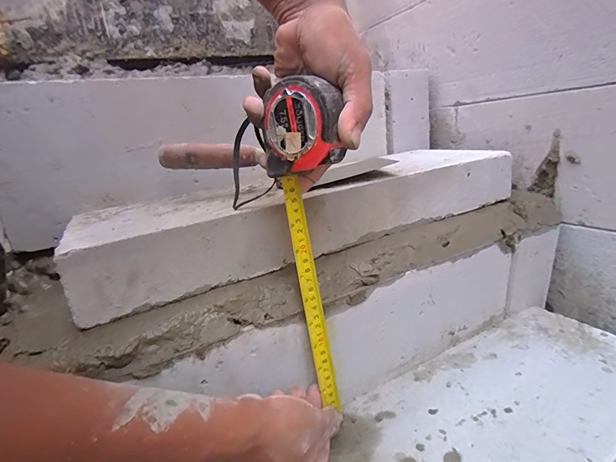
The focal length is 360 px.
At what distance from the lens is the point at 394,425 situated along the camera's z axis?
1.290 ft

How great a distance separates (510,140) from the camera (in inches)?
24.88

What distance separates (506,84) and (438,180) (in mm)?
263

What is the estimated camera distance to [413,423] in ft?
1.284

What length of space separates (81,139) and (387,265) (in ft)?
1.394

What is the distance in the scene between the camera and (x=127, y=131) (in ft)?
1.620

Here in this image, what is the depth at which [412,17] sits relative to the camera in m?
0.774

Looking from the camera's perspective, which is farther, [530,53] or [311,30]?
[530,53]

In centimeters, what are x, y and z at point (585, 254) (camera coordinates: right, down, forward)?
(43.4, 3.7, 56.2)

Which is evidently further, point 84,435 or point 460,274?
point 460,274

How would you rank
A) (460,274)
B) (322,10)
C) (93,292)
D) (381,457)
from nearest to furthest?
1. (322,10)
2. (93,292)
3. (381,457)
4. (460,274)

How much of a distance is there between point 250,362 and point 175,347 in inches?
2.92

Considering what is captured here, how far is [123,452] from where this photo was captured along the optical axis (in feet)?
0.705

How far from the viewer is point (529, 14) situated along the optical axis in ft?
1.828

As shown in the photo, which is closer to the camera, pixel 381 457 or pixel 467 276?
pixel 381 457

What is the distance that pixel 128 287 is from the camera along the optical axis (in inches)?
13.07

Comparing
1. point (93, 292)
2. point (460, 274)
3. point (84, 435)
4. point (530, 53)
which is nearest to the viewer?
point (84, 435)

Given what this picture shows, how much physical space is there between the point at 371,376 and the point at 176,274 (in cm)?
26.6

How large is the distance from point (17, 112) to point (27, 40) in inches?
15.97

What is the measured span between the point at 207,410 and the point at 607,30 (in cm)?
64.8

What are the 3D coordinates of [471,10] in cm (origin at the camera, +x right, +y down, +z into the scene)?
(28.9, -38.8, 63.5)

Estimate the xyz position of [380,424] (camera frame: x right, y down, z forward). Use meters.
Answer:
(0.080, 0.213, 0.397)

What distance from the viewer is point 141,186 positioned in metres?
0.508
